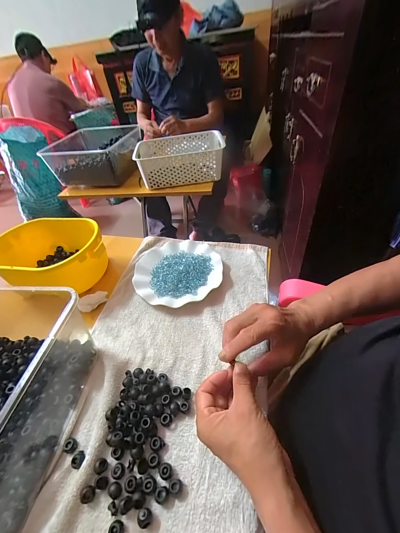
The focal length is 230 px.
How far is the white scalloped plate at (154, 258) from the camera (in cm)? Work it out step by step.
Opposite edges: (133, 275), (223, 275)
True span ≈ 19.2 cm
Apparent span = 223 - 133 = 90 px
Distance from the camera = focal length · true span / apparent span = 230 · 19.2 / 90 = 49.1 cm
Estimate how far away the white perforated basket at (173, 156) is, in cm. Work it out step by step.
Opposite edges: (132, 159), (225, 145)
True span ≈ 34.6 cm
Apparent span = √((225 - 132)² + (159 - 145)²) = 94 px
Distance from the camera = focal length · true span / apparent span = 230 · 34.6 / 94 = 84.7 cm
